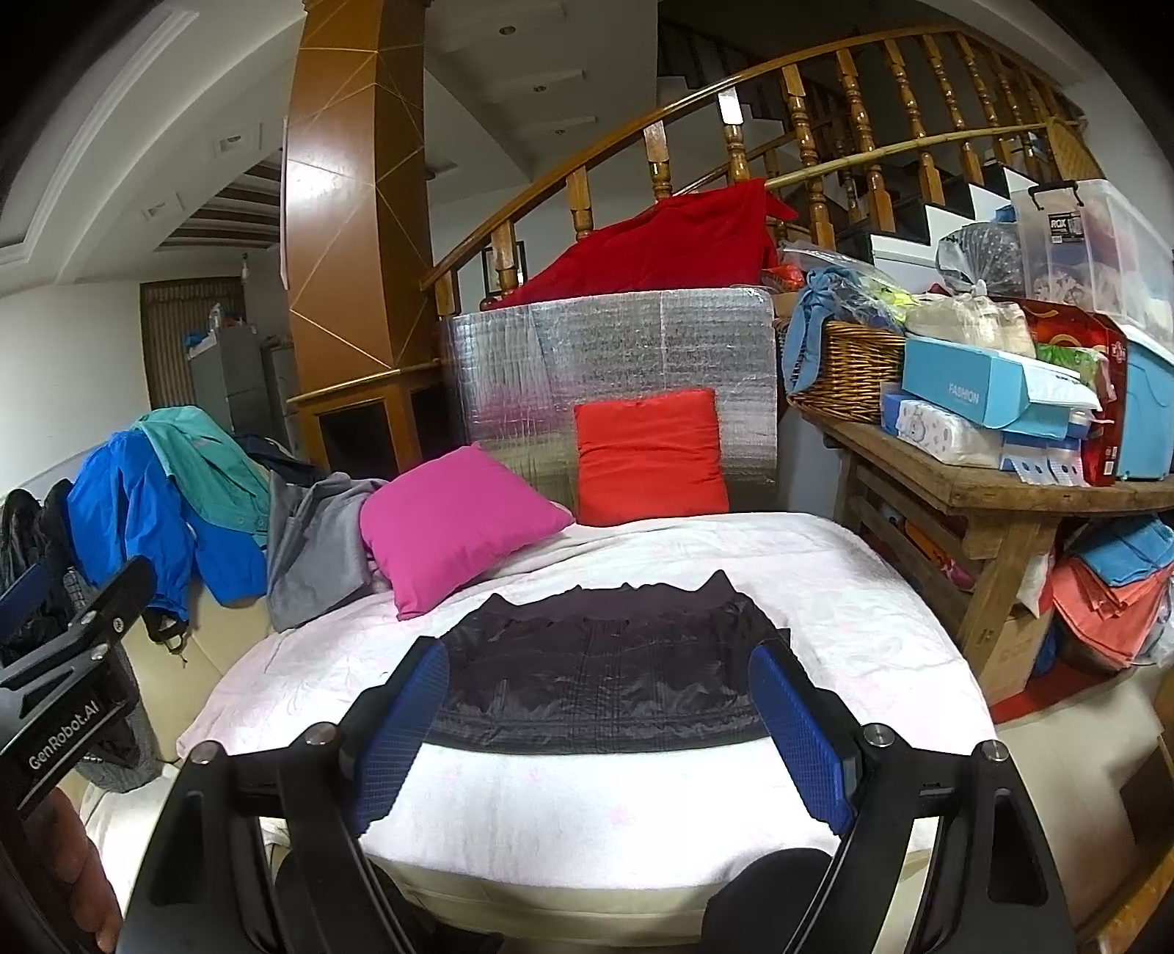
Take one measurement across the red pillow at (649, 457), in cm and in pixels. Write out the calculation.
True size ≈ 39.2 cm
Edges: (578, 466), (719, 449)
Size in pixels = sqrt((719 - 578)^2 + (466 - 449)^2) = 142 px
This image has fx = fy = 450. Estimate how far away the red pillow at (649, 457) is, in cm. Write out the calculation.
Distance = focal length * true size / size in pixels = 450 * 39.2 / 142 = 124.2 cm
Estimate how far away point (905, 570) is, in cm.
99.8
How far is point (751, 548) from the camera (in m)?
0.906
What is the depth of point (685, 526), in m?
1.033
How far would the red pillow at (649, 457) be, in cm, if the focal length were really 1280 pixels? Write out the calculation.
Distance = focal length * true size / size in pixels = 1280 * 39.2 / 142 = 353.4 cm
